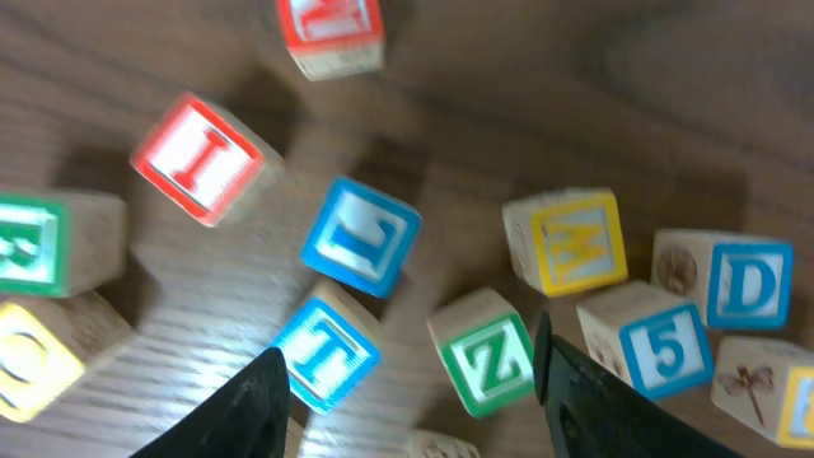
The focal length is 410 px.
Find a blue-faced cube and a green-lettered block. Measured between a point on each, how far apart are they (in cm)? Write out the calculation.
Blue-faced cube: pixel (363, 235), depth ≈ 13.4 cm
Green-lettered block: pixel (478, 331), depth ≈ 14.0 cm
Gap in the image plane ≈ 5.1 cm
Depth gap = 14.0 − 13.4 = 0.6 cm
Straight-line distance = √(gap in the image plane² + depth gap²) = √(5.1² + 0.6²) = 5.1 cm
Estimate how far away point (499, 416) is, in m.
0.177
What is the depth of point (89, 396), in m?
0.163
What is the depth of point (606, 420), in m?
0.067
